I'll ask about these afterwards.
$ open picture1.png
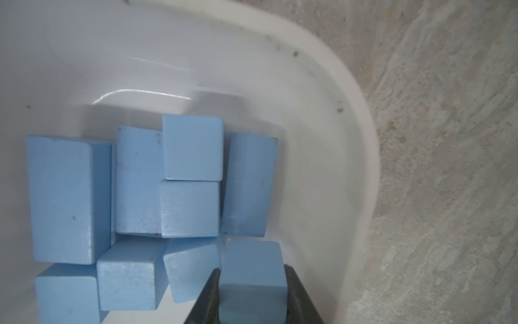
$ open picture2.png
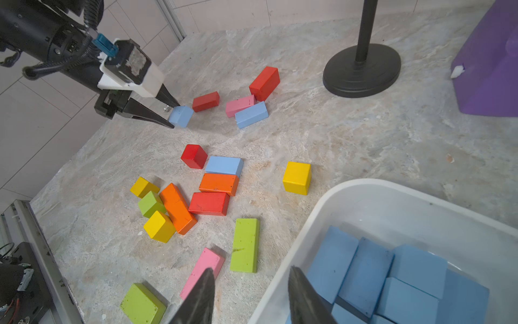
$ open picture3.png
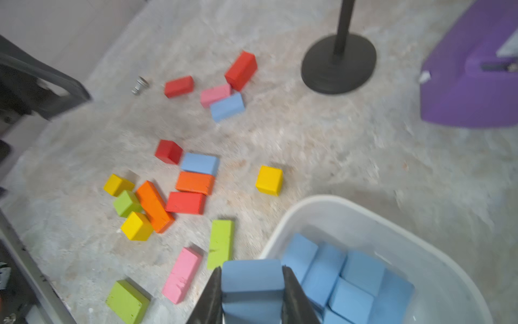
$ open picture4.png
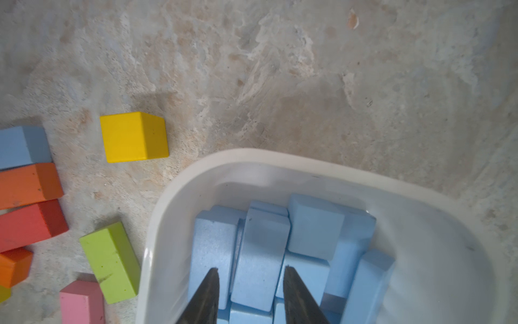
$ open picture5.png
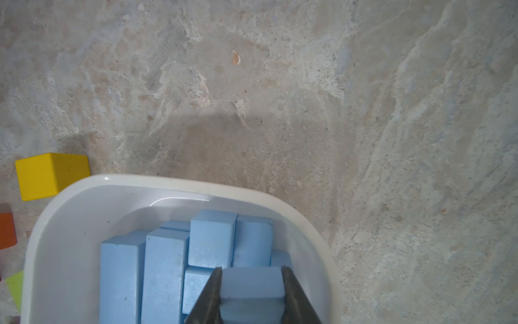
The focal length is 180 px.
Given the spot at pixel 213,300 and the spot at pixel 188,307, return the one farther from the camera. The spot at pixel 188,307, by depth.
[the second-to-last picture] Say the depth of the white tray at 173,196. 8.7 cm.
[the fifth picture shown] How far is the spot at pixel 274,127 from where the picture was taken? That's 15.3 cm.
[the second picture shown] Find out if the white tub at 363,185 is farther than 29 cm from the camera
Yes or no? No.
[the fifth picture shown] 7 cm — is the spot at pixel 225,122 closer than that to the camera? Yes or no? No.
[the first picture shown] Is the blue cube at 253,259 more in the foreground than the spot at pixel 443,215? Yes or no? Yes.
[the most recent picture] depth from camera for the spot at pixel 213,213 Roughly 14.8 cm.
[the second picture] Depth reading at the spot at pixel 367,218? It's roughly 20.7 cm from the lens.
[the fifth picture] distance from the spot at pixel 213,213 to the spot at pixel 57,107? Estimated: 17.5 cm.
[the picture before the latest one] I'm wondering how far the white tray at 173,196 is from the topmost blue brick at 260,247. They're about 6.8 cm apart.
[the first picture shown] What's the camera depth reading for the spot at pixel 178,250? It's 10.1 cm away.
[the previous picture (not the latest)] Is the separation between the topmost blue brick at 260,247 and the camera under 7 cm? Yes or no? No.
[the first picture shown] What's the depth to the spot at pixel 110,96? Looks like 10.9 cm.
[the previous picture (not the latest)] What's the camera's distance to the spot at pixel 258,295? Roughly 12.9 cm.
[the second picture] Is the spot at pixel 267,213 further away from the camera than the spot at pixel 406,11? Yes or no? No.
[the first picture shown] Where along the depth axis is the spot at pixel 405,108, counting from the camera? That's 13.3 cm.
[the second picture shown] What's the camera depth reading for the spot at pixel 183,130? 41.7 cm, roughly.
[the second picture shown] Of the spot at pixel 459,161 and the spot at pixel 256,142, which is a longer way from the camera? That's the spot at pixel 256,142.
